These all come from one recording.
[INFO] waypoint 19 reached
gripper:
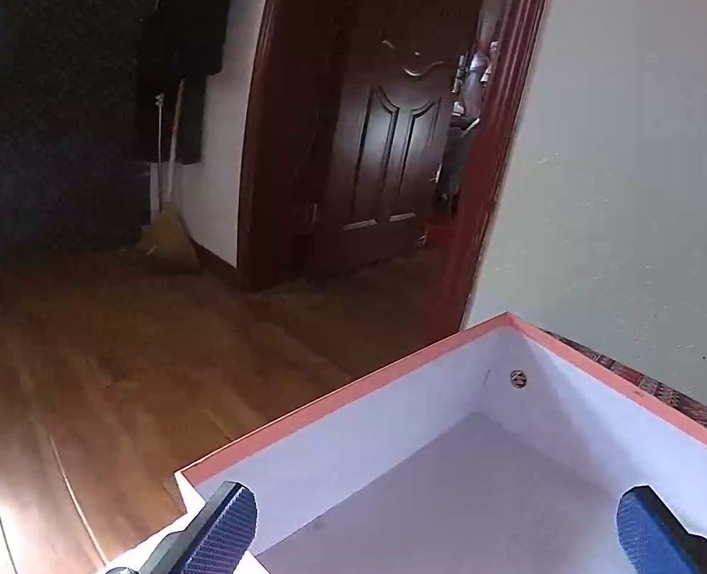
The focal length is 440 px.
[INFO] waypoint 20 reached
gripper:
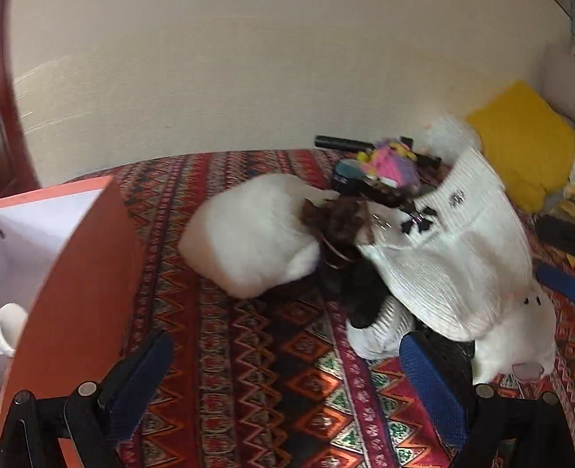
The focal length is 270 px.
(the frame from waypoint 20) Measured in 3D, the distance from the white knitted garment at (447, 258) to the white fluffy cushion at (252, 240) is 8.0 inches.
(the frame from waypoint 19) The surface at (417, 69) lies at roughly 71.4 inches from the camera.
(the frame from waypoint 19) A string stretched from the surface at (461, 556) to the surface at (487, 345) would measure 8.5 inches.
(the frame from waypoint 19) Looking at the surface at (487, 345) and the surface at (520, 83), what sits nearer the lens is the surface at (487, 345).
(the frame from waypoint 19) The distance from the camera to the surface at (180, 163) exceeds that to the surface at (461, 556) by 61.0 inches.
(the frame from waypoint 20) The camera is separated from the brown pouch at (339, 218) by 11.7 inches.
